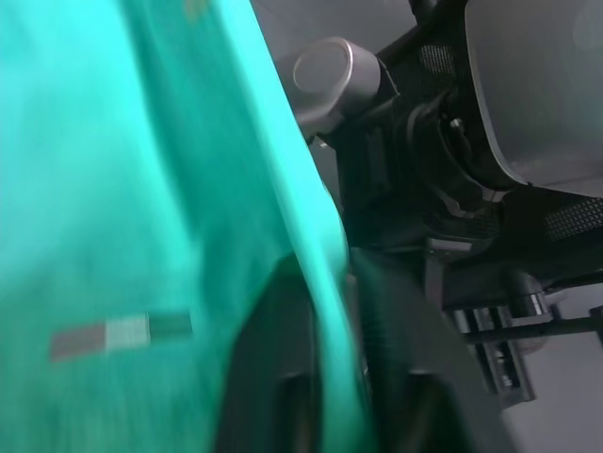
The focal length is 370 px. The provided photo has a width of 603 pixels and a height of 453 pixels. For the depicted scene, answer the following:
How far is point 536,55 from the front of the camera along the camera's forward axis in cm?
14.9

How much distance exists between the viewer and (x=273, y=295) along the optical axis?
70 millimetres

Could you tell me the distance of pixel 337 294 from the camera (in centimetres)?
7.3

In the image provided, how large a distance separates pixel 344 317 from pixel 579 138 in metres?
0.133

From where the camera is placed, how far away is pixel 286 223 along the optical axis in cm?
7.7

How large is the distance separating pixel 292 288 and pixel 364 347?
0.017 meters

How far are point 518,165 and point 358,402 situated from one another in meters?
0.140

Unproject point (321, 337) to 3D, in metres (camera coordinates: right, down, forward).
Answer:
(0.004, 0.020, 0.067)

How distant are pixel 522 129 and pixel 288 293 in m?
0.137

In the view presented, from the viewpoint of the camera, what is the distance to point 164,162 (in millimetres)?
123

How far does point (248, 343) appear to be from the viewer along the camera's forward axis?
6.3 cm

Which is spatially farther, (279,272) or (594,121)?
(594,121)

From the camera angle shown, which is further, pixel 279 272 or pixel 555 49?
pixel 555 49

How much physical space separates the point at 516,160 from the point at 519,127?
0.014 meters

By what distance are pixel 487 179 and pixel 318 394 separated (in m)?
0.143

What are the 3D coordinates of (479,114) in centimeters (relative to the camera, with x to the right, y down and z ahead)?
(7.8, -5.0, 16.1)

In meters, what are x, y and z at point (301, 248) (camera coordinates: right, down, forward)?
(0.000, 0.004, 0.076)

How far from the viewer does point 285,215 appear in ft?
0.255

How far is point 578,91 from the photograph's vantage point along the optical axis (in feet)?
0.461

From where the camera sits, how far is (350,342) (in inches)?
2.69
